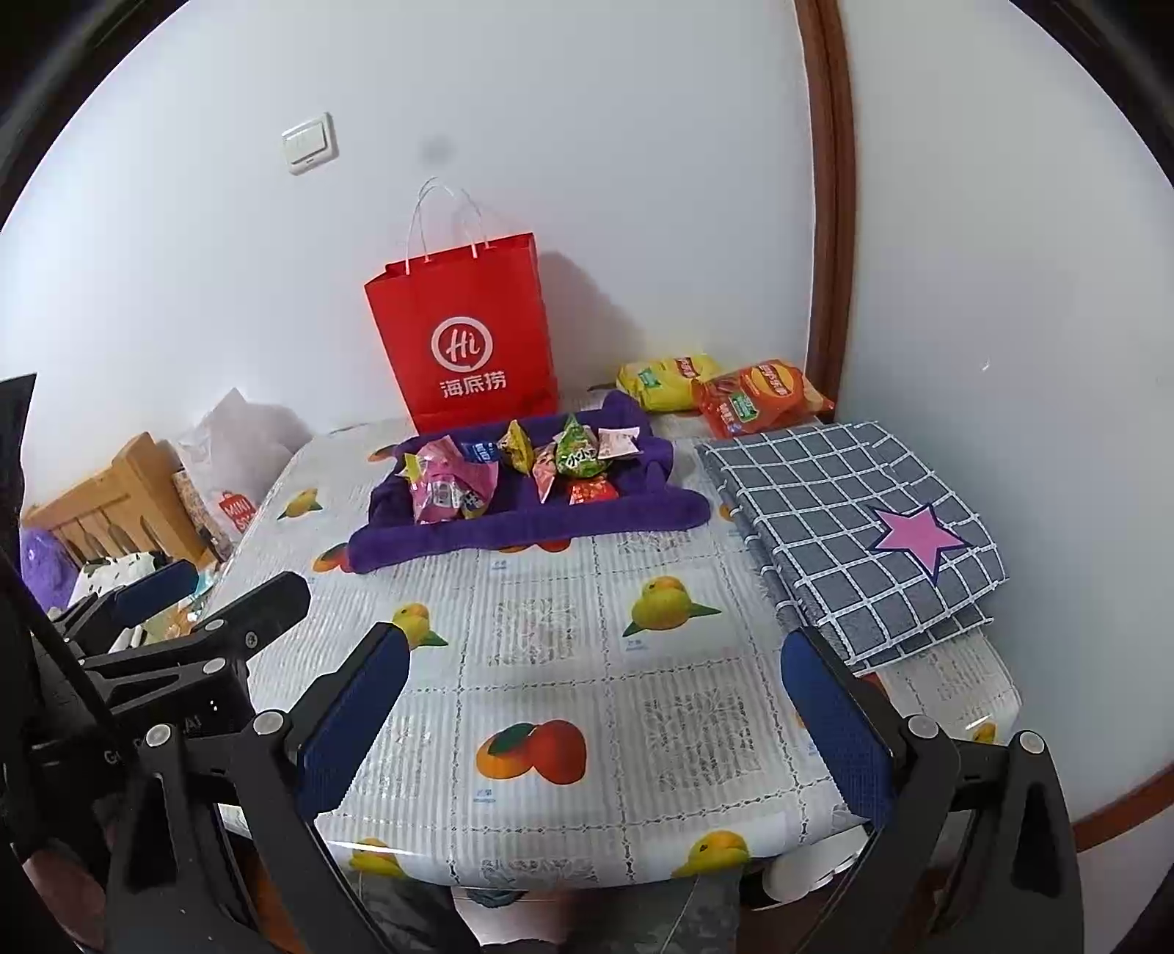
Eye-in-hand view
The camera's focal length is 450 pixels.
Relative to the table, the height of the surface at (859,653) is 0.028 m.
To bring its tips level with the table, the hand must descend 0.216 m.
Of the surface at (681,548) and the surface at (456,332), the surface at (456,332) is higher.
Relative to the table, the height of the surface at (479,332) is 0.163 m.
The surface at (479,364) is 0.114 m above the table.
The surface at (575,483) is 0.025 m above the table.
